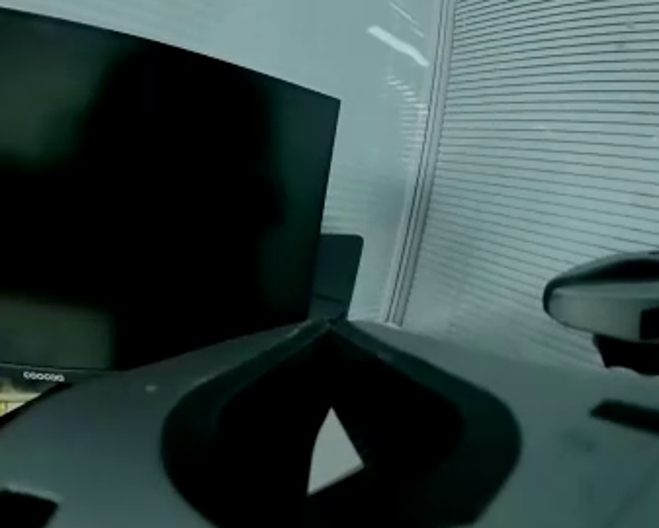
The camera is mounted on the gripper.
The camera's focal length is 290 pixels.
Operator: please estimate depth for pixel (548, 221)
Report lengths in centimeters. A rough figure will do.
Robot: 57 cm, roughly.
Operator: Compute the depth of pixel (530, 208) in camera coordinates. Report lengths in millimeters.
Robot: 597 mm or so.
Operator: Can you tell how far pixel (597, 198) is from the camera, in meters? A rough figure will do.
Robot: Close to 0.48 m.
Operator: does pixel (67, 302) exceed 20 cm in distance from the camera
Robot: Yes.
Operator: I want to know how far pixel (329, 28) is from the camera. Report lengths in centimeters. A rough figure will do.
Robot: Roughly 48 cm from the viewpoint.
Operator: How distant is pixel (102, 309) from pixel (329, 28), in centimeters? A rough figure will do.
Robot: Around 63 cm, point to point.
